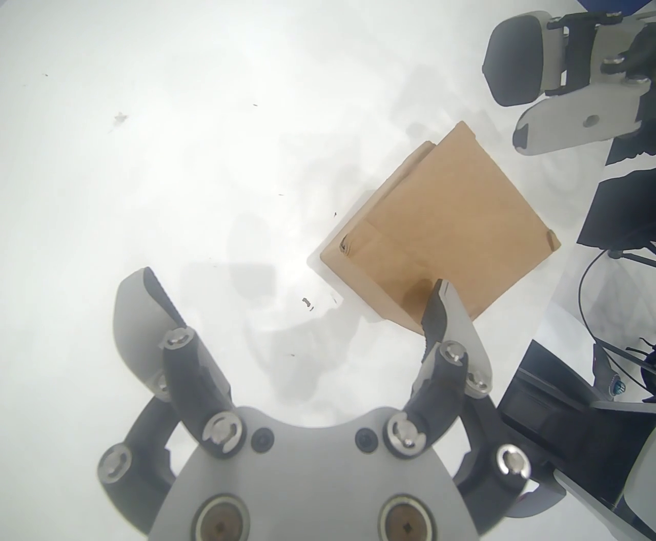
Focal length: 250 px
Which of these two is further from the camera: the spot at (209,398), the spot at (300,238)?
The spot at (300,238).
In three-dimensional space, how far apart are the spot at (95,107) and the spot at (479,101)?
About 0.345 meters.
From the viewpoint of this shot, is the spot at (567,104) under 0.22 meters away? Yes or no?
Yes.
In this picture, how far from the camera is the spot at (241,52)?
About 0.199 meters.
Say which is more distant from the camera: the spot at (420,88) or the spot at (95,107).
The spot at (420,88).
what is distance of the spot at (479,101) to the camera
About 0.228 meters.
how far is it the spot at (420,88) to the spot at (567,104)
About 0.163 meters.
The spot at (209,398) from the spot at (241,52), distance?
About 0.261 meters.
